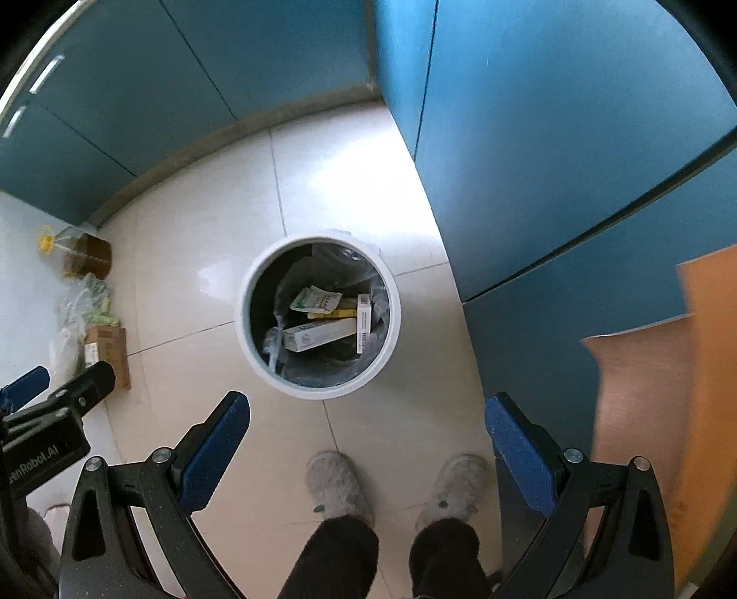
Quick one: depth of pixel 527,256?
around 25.9 centimetres

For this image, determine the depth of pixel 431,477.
around 61.7 centimetres

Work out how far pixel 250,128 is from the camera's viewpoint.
around 69.7 centimetres

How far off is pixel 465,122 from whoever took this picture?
around 27.9 centimetres

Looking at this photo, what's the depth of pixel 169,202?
around 73.3 centimetres

